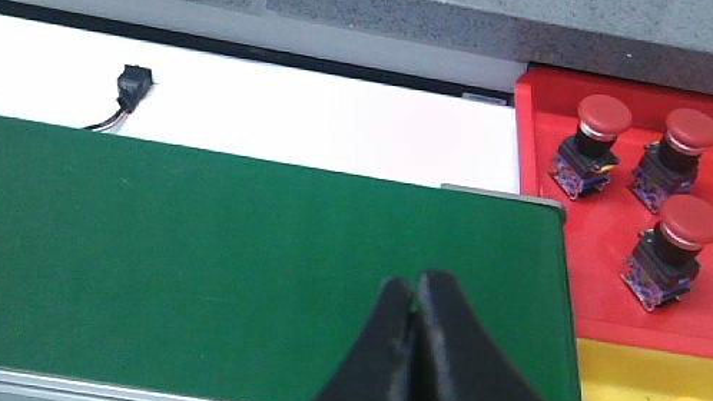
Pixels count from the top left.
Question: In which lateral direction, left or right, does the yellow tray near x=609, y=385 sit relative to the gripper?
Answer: From what I can see, right.

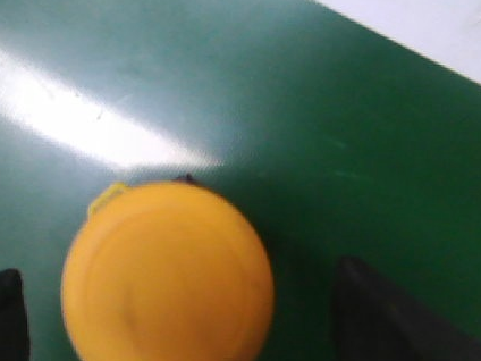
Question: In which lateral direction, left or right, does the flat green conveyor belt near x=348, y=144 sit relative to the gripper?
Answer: From what I can see, right.

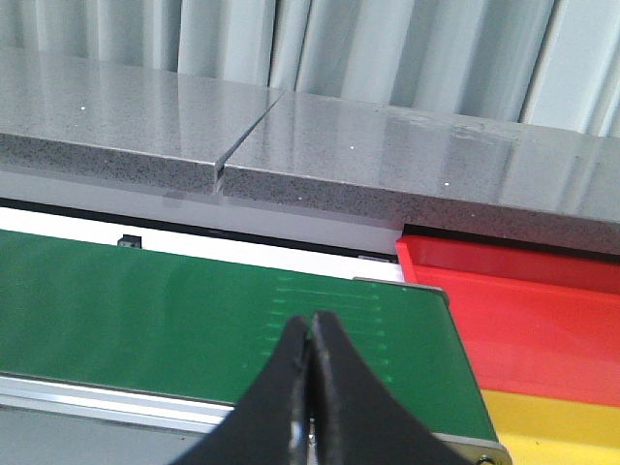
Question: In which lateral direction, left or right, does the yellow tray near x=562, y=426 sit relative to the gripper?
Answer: From what I can see, right.

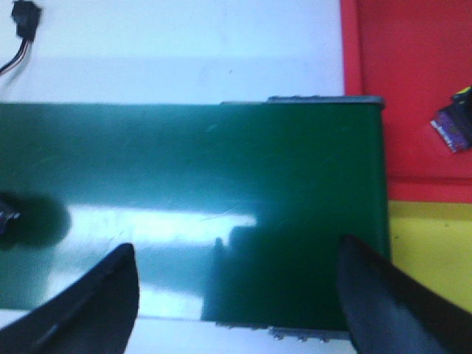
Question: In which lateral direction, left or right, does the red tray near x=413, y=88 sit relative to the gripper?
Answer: From what I can see, right.

